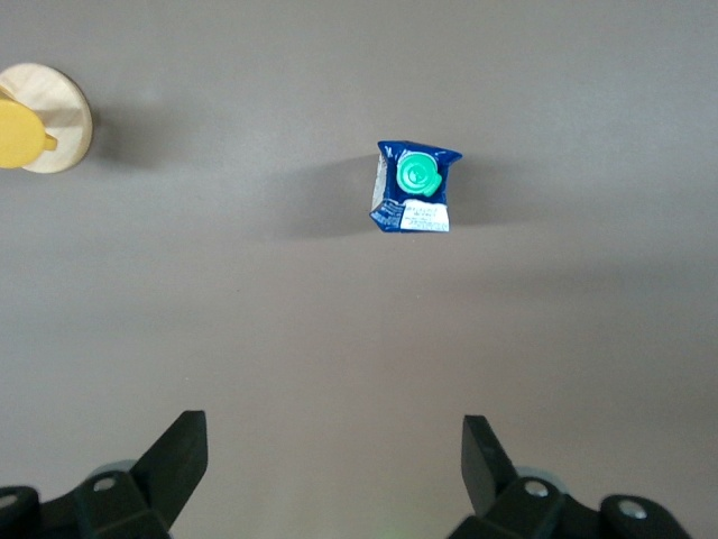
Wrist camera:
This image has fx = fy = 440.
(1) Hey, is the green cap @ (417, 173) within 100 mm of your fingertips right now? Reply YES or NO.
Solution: NO
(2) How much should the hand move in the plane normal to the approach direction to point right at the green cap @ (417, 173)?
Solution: right by 53 mm, up by 125 mm
